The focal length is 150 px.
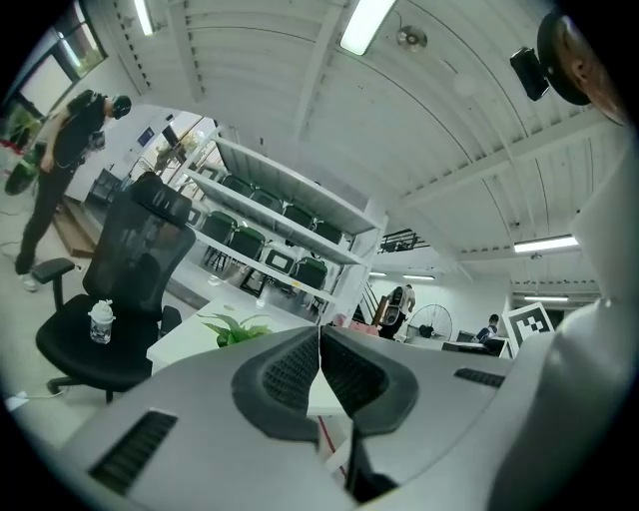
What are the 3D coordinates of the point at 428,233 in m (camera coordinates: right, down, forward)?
(2.142, -0.332, 2.561)

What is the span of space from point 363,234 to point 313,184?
1.013 m

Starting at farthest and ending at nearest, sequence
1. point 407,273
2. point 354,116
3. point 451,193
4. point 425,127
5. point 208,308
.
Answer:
point 407,273 > point 451,193 > point 354,116 > point 425,127 > point 208,308

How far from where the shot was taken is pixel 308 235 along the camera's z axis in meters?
1.283

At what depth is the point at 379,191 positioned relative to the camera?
2.313 meters

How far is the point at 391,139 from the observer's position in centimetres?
154.8

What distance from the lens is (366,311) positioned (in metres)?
4.964

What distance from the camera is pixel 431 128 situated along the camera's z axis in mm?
1160

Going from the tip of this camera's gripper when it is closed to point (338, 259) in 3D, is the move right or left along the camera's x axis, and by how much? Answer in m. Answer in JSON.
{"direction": "right", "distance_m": 0.239}

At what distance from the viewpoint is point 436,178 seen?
1.696m

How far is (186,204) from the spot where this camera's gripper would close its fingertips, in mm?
1024

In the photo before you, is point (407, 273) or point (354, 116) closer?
point (354, 116)

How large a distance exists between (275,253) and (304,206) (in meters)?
0.815

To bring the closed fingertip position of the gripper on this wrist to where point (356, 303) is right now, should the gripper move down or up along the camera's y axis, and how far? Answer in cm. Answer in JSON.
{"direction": "down", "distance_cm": 45.3}

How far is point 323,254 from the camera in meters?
1.870

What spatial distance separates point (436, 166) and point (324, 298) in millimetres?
2154

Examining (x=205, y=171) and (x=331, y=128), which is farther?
(x=331, y=128)

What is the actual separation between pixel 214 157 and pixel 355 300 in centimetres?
705.2

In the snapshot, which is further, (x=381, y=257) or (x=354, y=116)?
(x=381, y=257)

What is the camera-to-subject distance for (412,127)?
4.174 feet

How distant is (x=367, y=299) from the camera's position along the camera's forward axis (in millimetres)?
5273

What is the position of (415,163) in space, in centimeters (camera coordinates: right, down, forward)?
(132.1, -118.1, 168.7)

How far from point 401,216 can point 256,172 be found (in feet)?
7.635

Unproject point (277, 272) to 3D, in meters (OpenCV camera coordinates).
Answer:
(-0.331, 0.183, 1.185)

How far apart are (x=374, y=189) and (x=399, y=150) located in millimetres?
745

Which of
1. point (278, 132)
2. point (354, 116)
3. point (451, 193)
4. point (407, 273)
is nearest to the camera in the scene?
point (354, 116)

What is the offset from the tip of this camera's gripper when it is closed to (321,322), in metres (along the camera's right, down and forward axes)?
(0.038, 0.865, 1.693)
